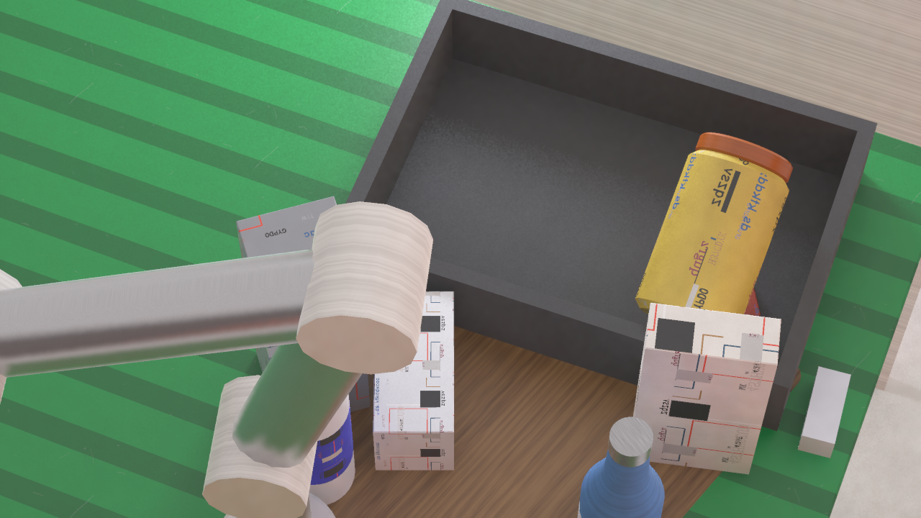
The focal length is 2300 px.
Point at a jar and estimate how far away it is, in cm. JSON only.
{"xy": [717, 226], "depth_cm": 176.9}
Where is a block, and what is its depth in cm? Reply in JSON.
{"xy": [824, 412], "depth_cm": 180.8}
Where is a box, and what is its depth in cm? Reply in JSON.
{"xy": [706, 385], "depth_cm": 169.0}
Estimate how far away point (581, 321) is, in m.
1.792
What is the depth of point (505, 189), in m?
1.938
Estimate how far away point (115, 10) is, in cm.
203.4
